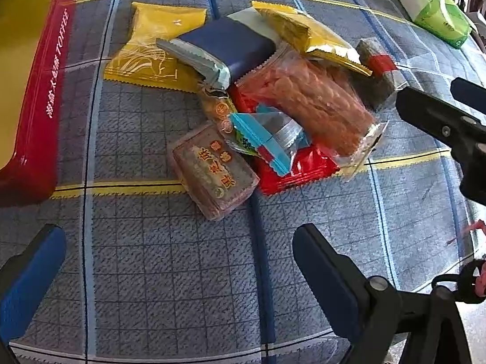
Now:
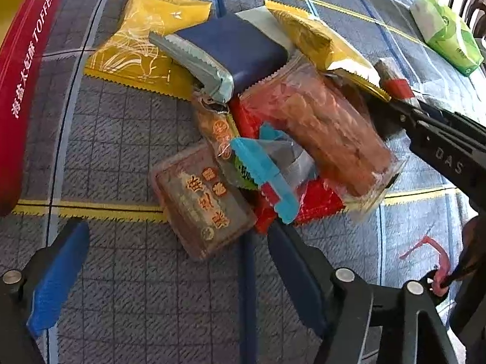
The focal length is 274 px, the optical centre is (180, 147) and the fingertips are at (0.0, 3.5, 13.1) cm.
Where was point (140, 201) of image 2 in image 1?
[161, 177]
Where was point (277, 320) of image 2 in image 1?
[289, 271]
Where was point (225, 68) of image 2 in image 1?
[221, 61]
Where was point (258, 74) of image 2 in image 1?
[251, 64]
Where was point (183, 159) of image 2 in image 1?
[193, 137]
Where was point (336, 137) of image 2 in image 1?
[321, 108]
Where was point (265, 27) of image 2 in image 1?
[254, 25]
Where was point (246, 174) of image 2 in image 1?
[247, 144]
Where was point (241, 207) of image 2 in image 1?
[245, 171]
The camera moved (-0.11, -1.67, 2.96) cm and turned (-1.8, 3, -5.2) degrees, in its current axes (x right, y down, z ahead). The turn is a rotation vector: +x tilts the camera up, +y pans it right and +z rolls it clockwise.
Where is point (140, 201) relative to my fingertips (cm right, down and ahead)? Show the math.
Match in image 1: (161, 177)
Lens distortion: small
Without the rotation = (161, 177) rotated by (1.8, -3, 5.2) degrees = (144, 166)
Disparity in y = 166 - 201 = -35 px
Pixels from centre = 166 - 147 = 19 px
Depth = (focal length * move down - pixels from centre * move ahead) / disparity = (274 * (-1.67) - 19 * 2.96) / (-35) = (-457.58 - 56.24) / (-35) = -513.82 / (-35) = 14.7 cm
Right of the camera = (x - centre x) * depth / focal length = (140 - 180) * 14.7 / 274 = -2.1 cm
Down from the camera = (y - centre y) * depth / focal length = (201 - 147) * 14.7 / 274 = 2.9 cm
From the fingertips = (right, down, depth) - fingertips = (-2.1, 2.9, 14.7) - (0.0, 3.5, 13.1) = (-2.1, -0.6, 1.6) cm
Would closing now pinch that exact spot? no
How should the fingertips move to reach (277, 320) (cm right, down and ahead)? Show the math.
Match in image 1: (289, 271)
Lens distortion: too large to triangulate
Estimated depth ≈ 11.6 cm
Right of the camera ≈ 5.1 cm
Down from the camera ≈ 9.1 cm
From the fingertips = (right, down, depth) - fingertips = (5.1, 9.1, 11.6) - (0.0, 3.5, 13.1) = (5.1, 5.6, -1.5) cm
Would closing now pinch that exact spot? no
